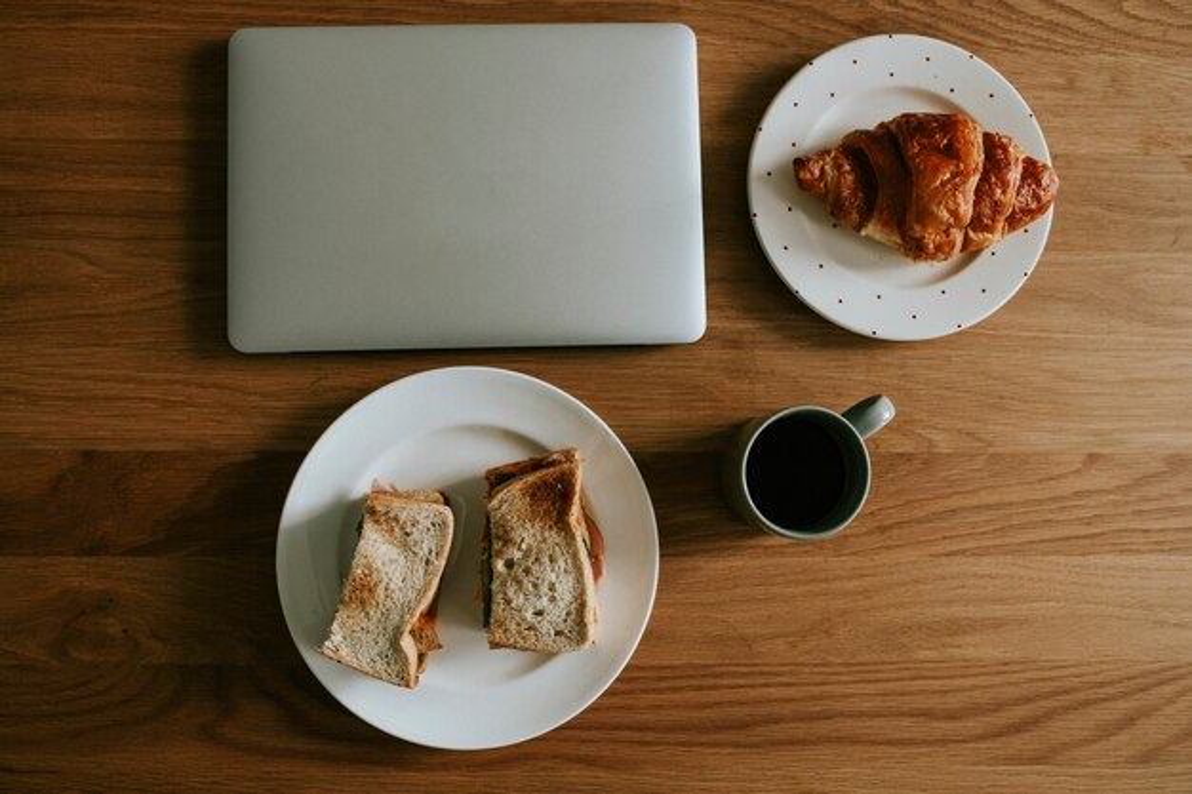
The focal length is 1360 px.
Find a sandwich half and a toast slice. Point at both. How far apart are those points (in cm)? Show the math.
Sandwich half: at (393, 587), depth ≈ 85.8 cm
Toast slice: at (539, 556), depth ≈ 86.1 cm
Gap in the image plane ≈ 9.5 cm
Depth gap = 86.1 - 85.8 = 0.3 cm
Total distance = sqrt(gap in the image plane^2 + depth gap^2) = sqrt(9.5^2 + 0.3^2) = 9.5 cm
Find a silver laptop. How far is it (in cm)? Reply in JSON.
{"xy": [461, 185], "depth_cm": 88.0}
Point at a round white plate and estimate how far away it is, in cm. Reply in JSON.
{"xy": [454, 463], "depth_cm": 88.2}
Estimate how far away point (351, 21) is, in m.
0.92
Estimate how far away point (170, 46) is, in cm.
92.0
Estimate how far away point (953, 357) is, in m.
0.92
